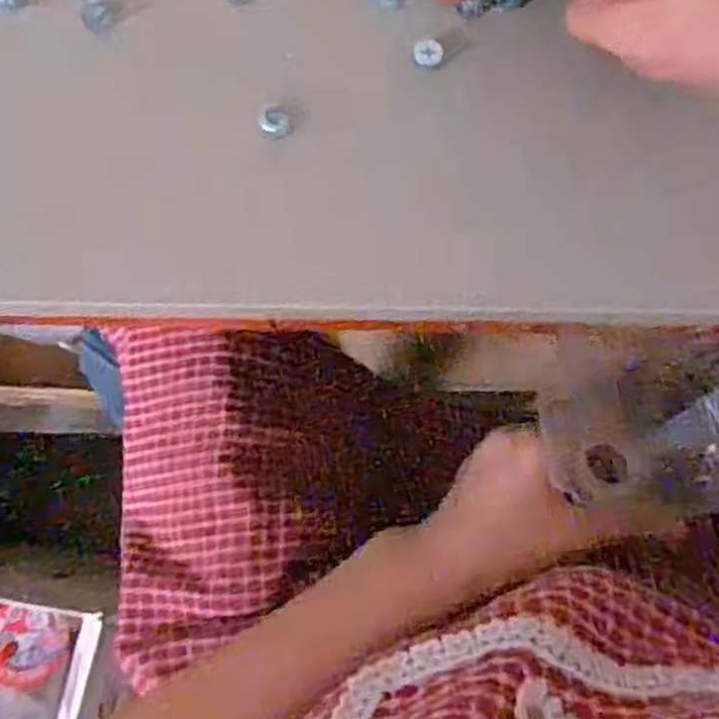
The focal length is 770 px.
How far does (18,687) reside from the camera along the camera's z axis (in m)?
0.850

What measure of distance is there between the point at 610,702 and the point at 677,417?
13.9 centimetres

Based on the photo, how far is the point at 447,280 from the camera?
1.332 ft

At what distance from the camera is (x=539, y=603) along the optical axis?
1.063 ft

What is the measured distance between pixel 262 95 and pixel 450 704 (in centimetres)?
28.1

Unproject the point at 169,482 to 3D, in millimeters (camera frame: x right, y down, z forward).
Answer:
(-123, 76, 520)

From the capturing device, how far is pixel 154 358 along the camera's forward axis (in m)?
0.541

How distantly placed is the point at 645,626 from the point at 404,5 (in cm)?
30.5

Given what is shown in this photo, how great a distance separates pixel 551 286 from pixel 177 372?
0.265m

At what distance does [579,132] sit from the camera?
0.369 meters

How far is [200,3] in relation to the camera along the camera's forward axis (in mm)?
358

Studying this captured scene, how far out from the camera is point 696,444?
1.223 ft

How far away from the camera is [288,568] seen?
47.8 centimetres

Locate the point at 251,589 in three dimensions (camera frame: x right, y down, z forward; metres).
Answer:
(-0.063, 0.130, 0.474)

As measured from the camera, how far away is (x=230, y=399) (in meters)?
0.513

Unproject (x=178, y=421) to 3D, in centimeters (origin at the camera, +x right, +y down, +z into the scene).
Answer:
(-12.0, 3.7, 52.6)
